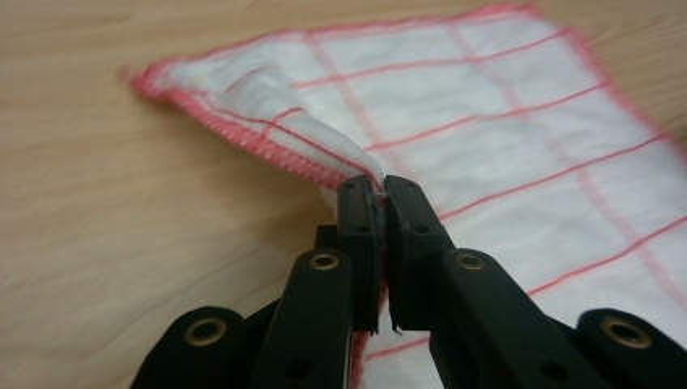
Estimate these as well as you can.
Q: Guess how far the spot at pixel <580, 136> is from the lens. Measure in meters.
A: The camera is 0.203 m from the spot at pixel <580, 136>.
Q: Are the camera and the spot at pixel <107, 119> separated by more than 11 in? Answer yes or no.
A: no
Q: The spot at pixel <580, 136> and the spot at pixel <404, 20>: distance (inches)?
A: ~5.1 in
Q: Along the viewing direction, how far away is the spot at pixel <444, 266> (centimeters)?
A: It's roughly 7.0 cm from the lens.
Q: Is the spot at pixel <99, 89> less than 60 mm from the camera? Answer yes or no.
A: no
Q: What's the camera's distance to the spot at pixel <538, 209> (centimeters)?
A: It's roughly 16.8 cm from the lens.
